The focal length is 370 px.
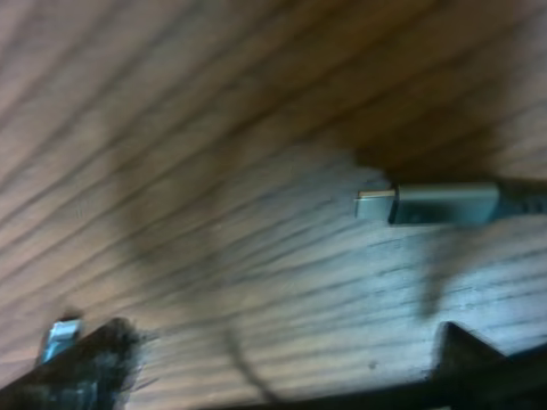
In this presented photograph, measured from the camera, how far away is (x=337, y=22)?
72 millimetres

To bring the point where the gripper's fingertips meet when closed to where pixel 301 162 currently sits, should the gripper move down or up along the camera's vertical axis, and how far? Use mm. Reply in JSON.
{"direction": "up", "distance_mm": 45}

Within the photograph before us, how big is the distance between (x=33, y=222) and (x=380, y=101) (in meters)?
0.11

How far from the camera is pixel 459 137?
0.08m

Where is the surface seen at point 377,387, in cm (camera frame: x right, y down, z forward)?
(3.6, 6.3, 12.6)

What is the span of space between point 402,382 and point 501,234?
64 mm

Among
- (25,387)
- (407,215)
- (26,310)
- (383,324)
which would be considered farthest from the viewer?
(26,310)

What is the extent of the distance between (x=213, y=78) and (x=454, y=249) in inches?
2.88

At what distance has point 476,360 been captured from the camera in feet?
0.23

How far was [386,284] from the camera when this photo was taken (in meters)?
0.10

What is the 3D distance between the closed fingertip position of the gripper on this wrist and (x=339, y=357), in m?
0.04

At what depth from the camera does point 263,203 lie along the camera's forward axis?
3.82 inches

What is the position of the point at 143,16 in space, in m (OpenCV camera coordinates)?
(-0.028, -0.040, 0.079)

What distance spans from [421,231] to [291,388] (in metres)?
0.08

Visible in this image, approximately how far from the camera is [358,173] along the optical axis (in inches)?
3.46

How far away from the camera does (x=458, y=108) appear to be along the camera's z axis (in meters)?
0.08

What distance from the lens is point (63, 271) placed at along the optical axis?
0.12 meters

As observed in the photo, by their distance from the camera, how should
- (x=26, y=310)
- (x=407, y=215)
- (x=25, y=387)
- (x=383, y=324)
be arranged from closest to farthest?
(x=25, y=387), (x=407, y=215), (x=383, y=324), (x=26, y=310)

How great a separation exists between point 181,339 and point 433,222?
0.309 ft

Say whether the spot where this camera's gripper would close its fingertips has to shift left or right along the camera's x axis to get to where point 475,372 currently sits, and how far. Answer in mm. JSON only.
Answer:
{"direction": "right", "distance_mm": 36}

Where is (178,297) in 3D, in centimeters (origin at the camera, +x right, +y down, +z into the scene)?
(-3.0, 3.0, 12.1)

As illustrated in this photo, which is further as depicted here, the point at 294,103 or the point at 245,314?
the point at 245,314

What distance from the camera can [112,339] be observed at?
0.09m

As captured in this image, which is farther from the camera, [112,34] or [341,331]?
[341,331]

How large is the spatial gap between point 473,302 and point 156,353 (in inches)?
4.30

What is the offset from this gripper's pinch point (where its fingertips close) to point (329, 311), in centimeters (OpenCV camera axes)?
(1.3, -0.2, 1.7)

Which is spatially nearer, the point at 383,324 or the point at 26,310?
the point at 383,324
